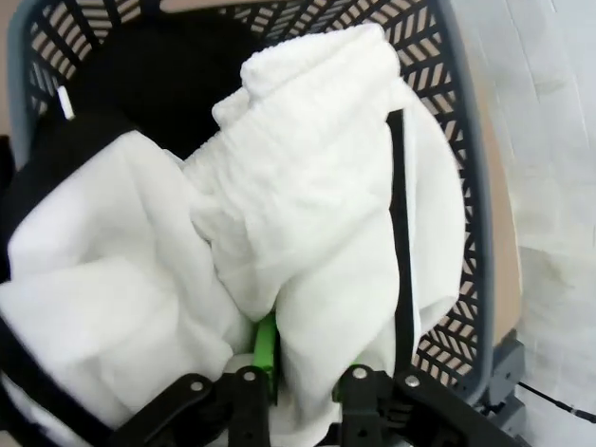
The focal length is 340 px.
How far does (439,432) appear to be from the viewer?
7.7 cm

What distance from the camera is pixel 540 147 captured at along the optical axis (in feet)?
3.736

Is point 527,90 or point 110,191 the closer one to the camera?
point 110,191

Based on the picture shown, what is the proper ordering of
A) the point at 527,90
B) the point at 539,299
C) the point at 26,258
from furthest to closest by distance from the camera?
the point at 539,299, the point at 527,90, the point at 26,258

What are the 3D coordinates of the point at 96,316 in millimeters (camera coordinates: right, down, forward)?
(-57, 26, 83)

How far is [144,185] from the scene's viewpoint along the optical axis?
3.85 inches

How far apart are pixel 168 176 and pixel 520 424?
2.260 m

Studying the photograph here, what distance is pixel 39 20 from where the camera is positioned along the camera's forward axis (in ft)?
0.331

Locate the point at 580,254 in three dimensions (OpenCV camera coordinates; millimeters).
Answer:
(1195, 129, 1093)

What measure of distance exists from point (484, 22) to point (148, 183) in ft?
5.073

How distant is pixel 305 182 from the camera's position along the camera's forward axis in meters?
0.105

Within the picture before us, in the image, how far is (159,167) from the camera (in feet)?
0.332

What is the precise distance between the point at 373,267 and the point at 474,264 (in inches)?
5.06

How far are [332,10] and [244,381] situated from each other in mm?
247

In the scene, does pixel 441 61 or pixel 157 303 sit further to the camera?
pixel 441 61

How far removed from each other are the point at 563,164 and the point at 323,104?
4.692 ft

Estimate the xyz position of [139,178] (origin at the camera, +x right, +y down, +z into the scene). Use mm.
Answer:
(-48, -14, 97)

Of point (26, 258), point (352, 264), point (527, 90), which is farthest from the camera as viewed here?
point (527, 90)

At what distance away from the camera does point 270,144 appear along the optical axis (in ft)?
0.343

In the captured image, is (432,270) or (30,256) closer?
(30,256)

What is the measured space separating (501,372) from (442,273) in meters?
1.457

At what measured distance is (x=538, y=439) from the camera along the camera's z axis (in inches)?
58.57

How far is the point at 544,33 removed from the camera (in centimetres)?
88.2
